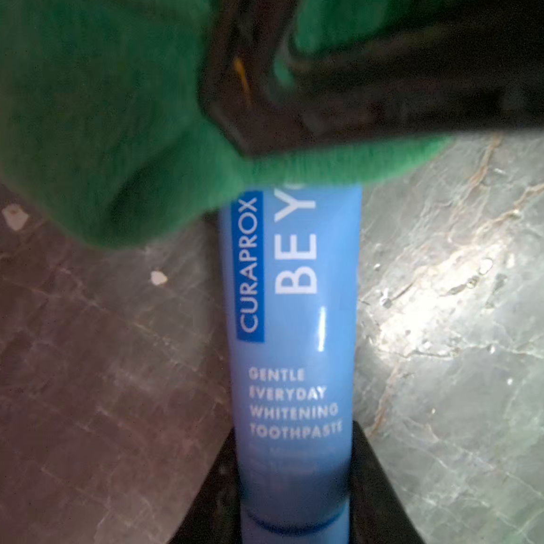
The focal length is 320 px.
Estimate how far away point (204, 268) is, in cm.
9.3
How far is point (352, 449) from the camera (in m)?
0.081
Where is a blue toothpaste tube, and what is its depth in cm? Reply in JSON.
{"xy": [291, 322], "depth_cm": 7.0}
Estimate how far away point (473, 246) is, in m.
0.092
